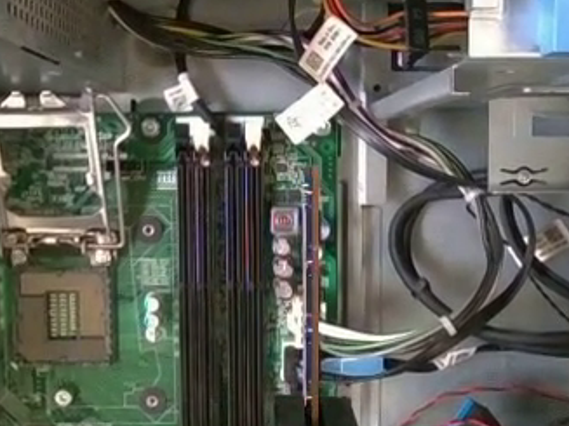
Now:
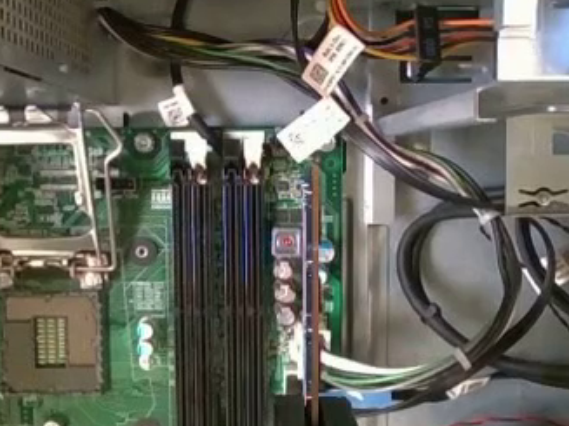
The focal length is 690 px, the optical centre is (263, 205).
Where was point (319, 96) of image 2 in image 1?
[315, 82]
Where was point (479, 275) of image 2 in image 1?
[465, 250]
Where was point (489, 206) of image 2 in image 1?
[474, 184]
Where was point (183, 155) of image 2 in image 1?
[188, 138]
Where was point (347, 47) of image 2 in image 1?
[341, 36]
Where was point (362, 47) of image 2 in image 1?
[355, 36]
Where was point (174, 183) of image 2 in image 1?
[179, 165]
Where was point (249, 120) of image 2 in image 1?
[250, 106]
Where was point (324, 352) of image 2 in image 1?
[320, 322]
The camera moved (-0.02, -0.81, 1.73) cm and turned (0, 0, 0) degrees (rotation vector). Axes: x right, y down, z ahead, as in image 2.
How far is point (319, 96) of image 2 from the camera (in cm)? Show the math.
In image 1: (315, 82)
Lens distortion: small
Corrected for the turn = (315, 82) rotated by (0, 0, 0) degrees = (315, 82)
Parallax in y = 82 - 96 = -14 px
Pixels from centre = 82 - 205 = -123 px
Depth = (focal length · move down - pixels from centre · move ahead) / parallax = (690 · (-0.81) - (-123) · 1.73) / (-14) = (-558.9 - (-212.79)) / (-14) = -346.11 / (-14) = 24.7 cm
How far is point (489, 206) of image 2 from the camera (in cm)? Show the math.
In image 1: (474, 184)
Lens distortion: small
Corrected for the turn = (474, 184) rotated by (0, 0, 0) degrees = (474, 184)
Parallax in y = 184 - 206 = -22 px
Pixels from centre = 184 - 205 = -21 px
Depth = (focal length · move down - pixels from centre · move ahead) / parallax = (690 · (-0.81) - (-21) · 1.73) / (-22) = (-558.9 - (-36.33)) / (-22) = -522.57 / (-22) = 23.8 cm
